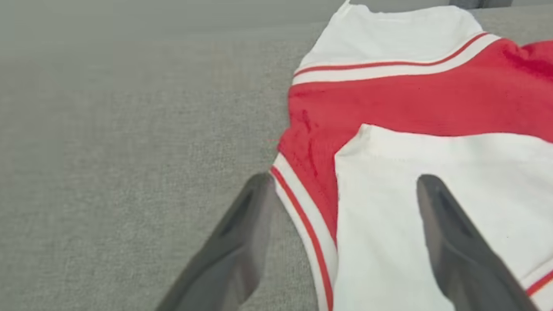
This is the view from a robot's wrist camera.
### the depth at point (361, 122)?
239 mm

### What is the depth value of point (142, 249)?
224 mm

### Could you estimate how far point (372, 68) is from the camera?
267 mm

### Need depth of point (241, 278) from the camera.
86 mm

### From this vantage point, how far off is point (508, 219)?
177 mm

